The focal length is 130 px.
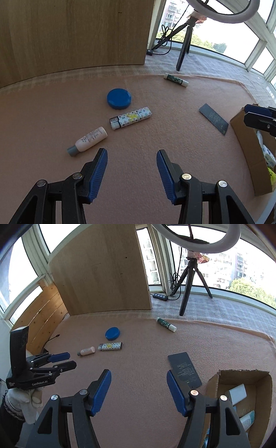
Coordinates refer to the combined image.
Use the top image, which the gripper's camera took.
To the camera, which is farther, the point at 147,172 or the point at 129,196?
the point at 147,172

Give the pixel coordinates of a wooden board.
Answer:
(65, 28)

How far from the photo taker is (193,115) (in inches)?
11.14

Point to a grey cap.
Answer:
[73, 150]

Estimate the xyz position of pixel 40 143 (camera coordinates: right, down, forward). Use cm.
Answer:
(-17.9, 5.5, 17.9)

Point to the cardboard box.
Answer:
(245,134)

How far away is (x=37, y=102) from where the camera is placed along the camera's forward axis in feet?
0.74

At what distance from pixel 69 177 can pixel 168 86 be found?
1.010 ft

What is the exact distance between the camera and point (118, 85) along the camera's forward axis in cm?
29.3

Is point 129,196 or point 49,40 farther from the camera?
point 49,40

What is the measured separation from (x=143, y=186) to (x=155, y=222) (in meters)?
0.07

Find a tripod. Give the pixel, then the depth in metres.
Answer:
[183,49], 0.358 metres

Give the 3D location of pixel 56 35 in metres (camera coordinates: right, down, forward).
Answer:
(-0.195, -0.190, 0.221)

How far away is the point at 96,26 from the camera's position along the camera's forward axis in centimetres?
24.6

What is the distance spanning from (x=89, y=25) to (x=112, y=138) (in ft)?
0.87

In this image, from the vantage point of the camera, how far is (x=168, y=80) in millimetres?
340

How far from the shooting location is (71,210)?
42 mm

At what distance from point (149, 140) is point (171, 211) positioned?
13.6cm

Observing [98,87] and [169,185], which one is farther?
[98,87]

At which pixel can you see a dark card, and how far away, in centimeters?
(214, 119), 29.2 centimeters

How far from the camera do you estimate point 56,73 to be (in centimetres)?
28.8

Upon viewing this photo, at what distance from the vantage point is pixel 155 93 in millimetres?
300

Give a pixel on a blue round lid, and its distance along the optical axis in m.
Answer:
[119,98], 0.256 m
